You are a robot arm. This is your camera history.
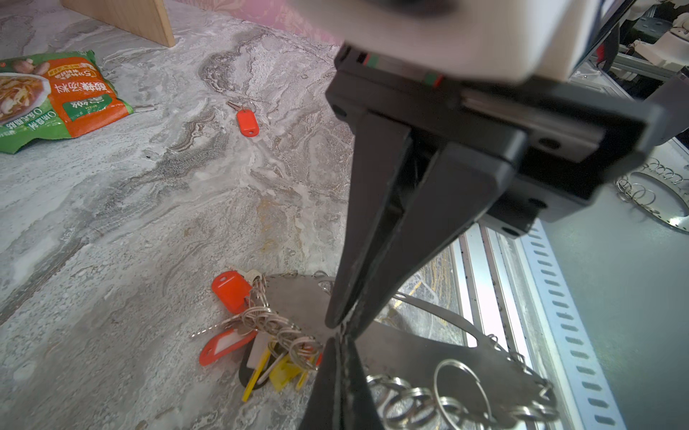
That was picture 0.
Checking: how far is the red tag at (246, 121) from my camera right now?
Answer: approximately 31.7 centimeters
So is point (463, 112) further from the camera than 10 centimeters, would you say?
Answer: no
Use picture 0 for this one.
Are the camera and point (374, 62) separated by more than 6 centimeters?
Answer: yes
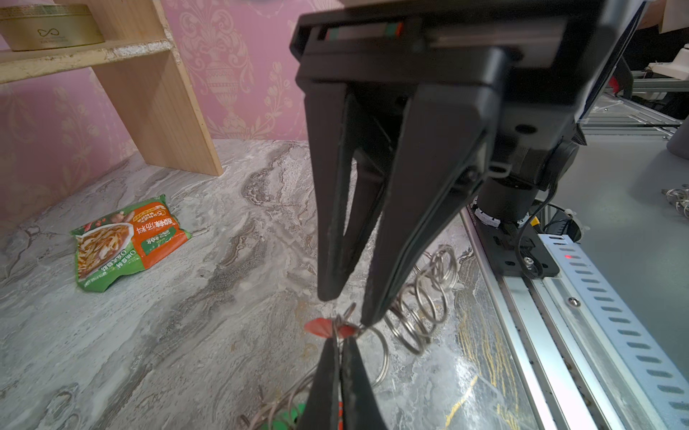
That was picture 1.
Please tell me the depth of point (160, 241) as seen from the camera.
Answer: approximately 33.6 centimeters
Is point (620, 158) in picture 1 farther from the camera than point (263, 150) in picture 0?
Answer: yes
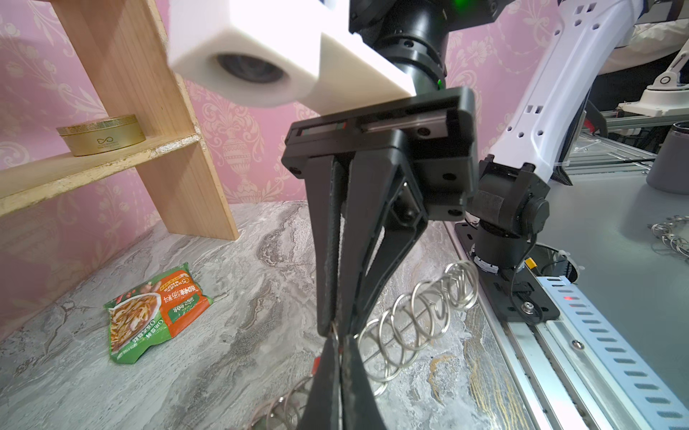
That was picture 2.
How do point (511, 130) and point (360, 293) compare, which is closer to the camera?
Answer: point (360, 293)
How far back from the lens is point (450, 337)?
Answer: approximately 29.2 centimeters
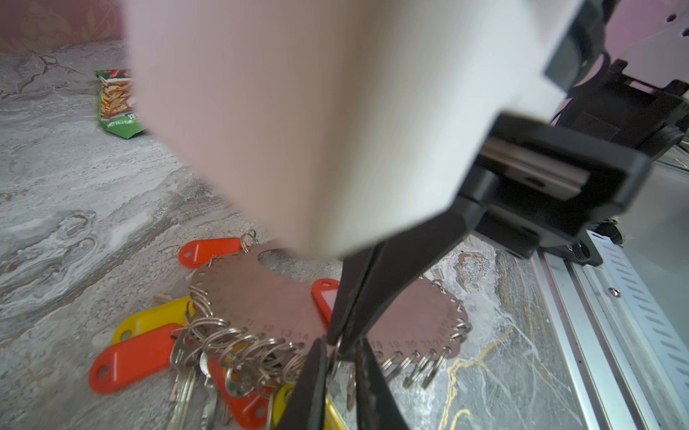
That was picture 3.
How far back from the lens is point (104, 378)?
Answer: approximately 13.0 centimeters
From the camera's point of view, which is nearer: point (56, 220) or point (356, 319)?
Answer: point (356, 319)
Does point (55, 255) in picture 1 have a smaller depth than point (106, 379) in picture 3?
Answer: no
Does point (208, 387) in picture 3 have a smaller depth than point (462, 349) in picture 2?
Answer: yes
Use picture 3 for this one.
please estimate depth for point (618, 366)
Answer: approximately 19.9 centimeters
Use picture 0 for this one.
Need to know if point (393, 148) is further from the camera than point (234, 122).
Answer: no
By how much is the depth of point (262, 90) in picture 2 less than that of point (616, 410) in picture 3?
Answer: 10.3 centimeters
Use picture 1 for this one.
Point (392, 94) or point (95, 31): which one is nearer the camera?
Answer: point (392, 94)
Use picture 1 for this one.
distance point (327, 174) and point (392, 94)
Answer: approximately 3.4 centimeters
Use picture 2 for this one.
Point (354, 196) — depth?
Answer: approximately 10.8 centimeters
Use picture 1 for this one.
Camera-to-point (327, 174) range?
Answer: approximately 9.0 centimeters
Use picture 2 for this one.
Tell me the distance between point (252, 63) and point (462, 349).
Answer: approximately 32.7 centimeters
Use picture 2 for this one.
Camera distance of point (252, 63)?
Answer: approximately 6.4 centimeters
